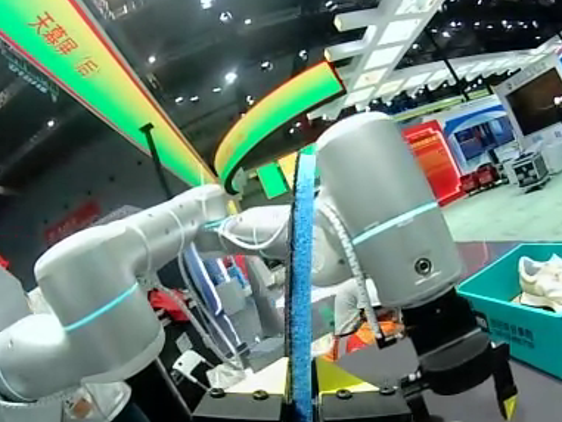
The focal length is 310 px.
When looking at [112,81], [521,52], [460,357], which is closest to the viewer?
[460,357]

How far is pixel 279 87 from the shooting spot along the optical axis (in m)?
7.681

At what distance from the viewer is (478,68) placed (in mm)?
7589

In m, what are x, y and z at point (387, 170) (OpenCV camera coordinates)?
(0.094, -0.038, 0.268)

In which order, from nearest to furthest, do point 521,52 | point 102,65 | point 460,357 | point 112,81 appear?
point 460,357
point 102,65
point 112,81
point 521,52

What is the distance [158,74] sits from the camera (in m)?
6.206

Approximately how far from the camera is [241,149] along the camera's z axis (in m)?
8.227

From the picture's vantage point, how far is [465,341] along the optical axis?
0.229 meters

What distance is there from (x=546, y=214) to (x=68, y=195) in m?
9.443

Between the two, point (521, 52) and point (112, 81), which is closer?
point (112, 81)

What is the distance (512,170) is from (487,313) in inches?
235.03

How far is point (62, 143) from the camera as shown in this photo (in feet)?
20.272

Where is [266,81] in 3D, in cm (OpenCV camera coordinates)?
(-42.5, -343.3, 780.7)

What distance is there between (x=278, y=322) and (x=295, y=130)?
584.4 cm

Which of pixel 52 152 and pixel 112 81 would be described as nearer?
pixel 112 81

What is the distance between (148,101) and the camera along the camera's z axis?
6.115 metres

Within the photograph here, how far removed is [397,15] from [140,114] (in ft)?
21.282

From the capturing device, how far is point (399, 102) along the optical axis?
8620 mm

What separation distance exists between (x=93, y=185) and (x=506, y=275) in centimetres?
810.1

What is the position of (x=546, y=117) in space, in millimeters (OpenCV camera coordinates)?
(5811, -2339, 4881)

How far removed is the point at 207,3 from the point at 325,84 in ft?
11.978

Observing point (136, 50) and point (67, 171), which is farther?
point (67, 171)

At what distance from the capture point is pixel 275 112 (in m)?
7.833
